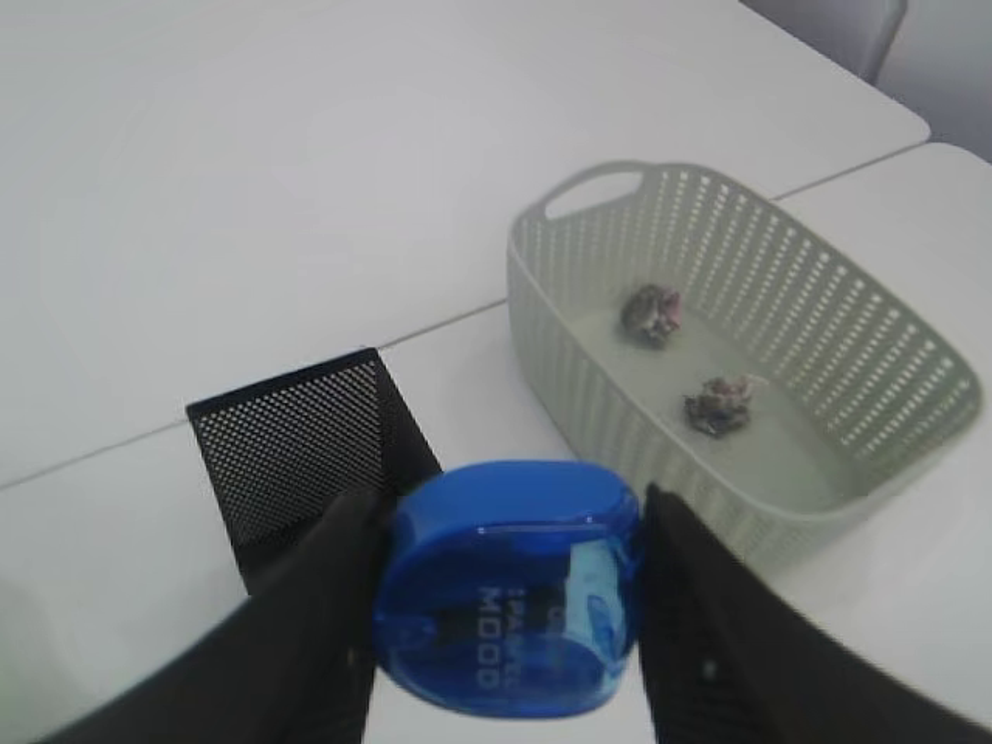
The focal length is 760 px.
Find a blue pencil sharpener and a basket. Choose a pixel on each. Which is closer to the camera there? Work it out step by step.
Blue pencil sharpener: pixel (504, 583), depth ≈ 10.2 cm
Basket: pixel (870, 389), depth ≈ 38.8 cm
Depths: 10.2 < 38.8
Answer: blue pencil sharpener
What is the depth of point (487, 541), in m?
0.101
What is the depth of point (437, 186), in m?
0.548
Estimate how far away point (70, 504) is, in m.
0.359
